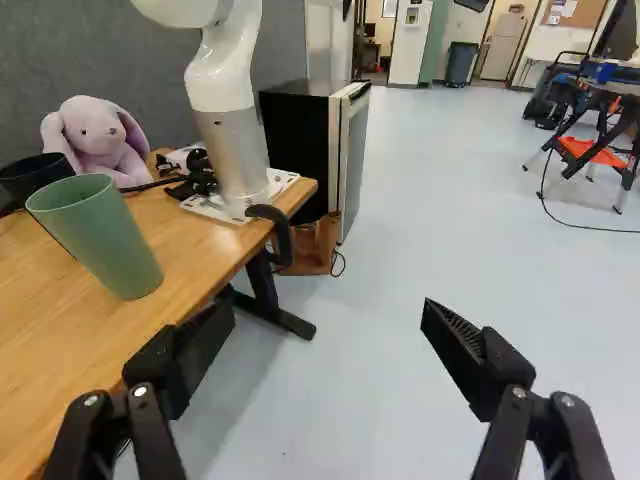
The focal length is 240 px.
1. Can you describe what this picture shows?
Two black gripper fingers reach into view beside a wooden table holding cups, a plush bunny and a white robot arm base, with a large open room behind.
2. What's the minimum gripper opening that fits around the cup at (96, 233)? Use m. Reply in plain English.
My estimate is 0.088m.
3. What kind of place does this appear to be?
It looks like an indoor lab or workshop with a pale, smooth floor.
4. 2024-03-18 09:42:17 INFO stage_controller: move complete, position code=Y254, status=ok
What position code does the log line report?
Y254
